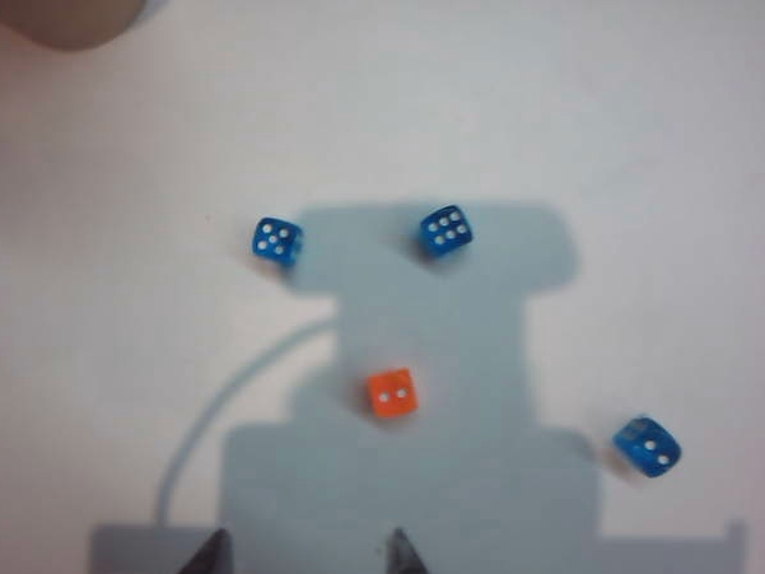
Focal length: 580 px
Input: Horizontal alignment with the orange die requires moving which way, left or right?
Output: Right.
